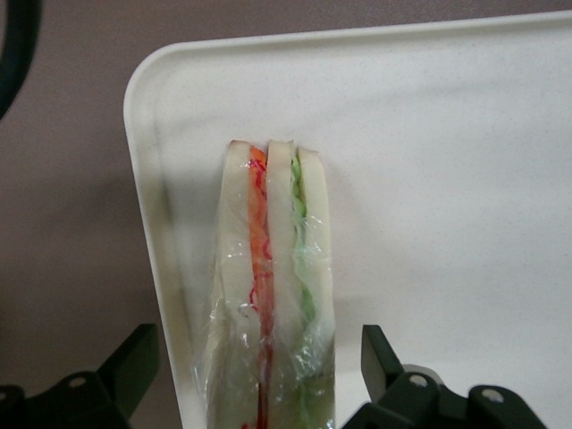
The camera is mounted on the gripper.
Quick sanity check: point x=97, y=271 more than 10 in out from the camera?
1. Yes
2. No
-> 2.
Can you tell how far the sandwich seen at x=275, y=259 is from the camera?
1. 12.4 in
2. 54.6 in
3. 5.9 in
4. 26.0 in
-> 3.
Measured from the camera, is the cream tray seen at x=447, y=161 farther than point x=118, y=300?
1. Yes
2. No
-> 2.
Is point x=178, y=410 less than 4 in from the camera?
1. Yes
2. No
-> 2.
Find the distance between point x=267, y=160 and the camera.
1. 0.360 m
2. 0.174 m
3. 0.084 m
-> 2.
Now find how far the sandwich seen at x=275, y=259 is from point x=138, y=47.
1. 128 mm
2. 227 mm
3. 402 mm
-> 1.
